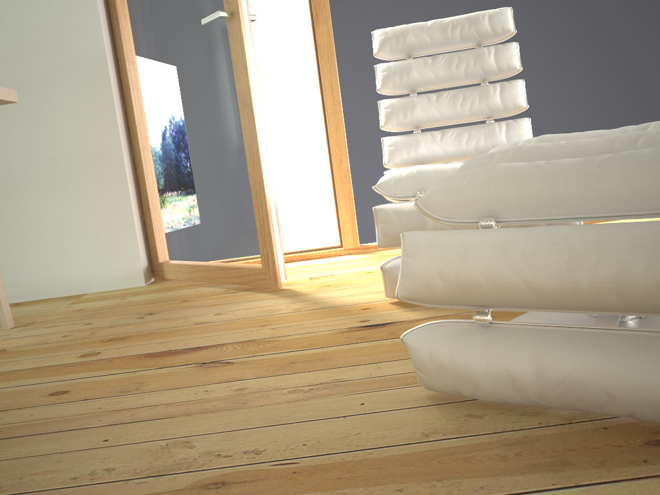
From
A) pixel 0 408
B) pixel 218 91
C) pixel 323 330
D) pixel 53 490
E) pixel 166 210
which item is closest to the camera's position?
pixel 53 490

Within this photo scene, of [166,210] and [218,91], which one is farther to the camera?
[166,210]

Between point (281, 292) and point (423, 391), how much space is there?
43.2 inches

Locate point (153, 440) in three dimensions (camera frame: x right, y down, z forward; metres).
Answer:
(-0.31, 0.37, 1.00)

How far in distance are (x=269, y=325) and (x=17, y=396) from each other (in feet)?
2.14

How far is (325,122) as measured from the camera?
2.74m

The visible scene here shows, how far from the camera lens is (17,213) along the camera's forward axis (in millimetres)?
2605

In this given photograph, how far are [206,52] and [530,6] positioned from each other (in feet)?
5.01

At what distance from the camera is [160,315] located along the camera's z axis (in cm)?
198

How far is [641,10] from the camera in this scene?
2666 mm

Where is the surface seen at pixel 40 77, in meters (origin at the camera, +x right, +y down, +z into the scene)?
(-1.28, -0.68, 2.54)

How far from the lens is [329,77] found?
8.76ft

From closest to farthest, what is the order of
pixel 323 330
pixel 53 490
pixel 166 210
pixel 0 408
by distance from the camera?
pixel 53 490
pixel 0 408
pixel 323 330
pixel 166 210

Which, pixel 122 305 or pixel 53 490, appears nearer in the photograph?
pixel 53 490

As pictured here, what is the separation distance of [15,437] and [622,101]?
2757mm

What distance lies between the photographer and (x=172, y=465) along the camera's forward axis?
2.95 feet

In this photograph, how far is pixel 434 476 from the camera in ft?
2.53

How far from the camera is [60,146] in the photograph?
257 centimetres

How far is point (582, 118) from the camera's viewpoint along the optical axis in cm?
272

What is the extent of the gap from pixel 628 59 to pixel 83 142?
2549 millimetres

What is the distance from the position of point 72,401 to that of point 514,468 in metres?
0.94

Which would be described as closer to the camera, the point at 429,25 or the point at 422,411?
the point at 422,411

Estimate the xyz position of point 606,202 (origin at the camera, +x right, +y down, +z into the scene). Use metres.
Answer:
(0.42, -0.04, 0.87)
